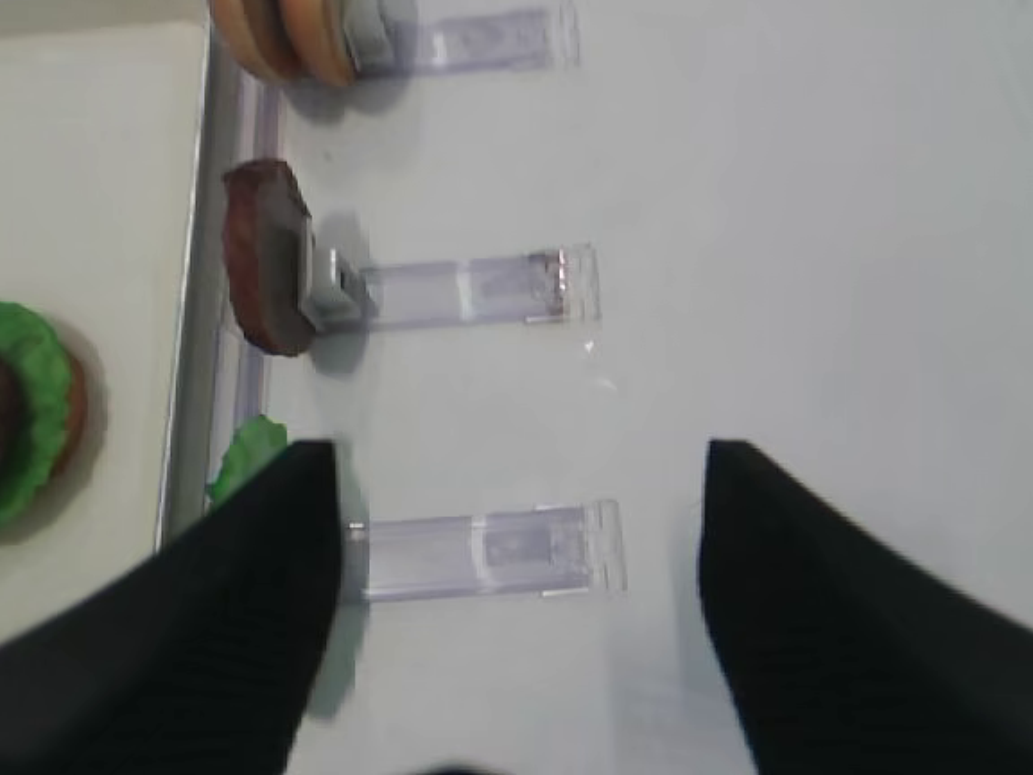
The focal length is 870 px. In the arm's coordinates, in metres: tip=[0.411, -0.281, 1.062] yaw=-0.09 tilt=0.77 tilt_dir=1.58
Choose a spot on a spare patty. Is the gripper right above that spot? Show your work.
Spare patty: at (264, 255)
Spot straight below the gripper: (578, 615)
Offset right in the image ≈ -0.122 m
Offset up in the image ≈ 0.135 m
Image right, in the arm's axes = (cos(yaw), sin(yaw)) = (cos(-0.09), sin(-0.09)) = (0.996, -0.090)
Image up, in the arm's axes = (-sin(yaw), cos(yaw)) = (0.090, 0.996)
Move = offset right · image right + offset up · image up = -0.122 · (0.996, -0.090) + 0.135 · (0.090, 0.996) = (-0.109, 0.145) m
New position = tip + move = (0.411, -0.281) + (-0.109, 0.145) = (0.302, -0.136) m
Distance to move = √((-0.109)² + 0.145²) = 0.181 m
Lined up (within 0.02 m)? 0.181 ≥ 0.02, so no
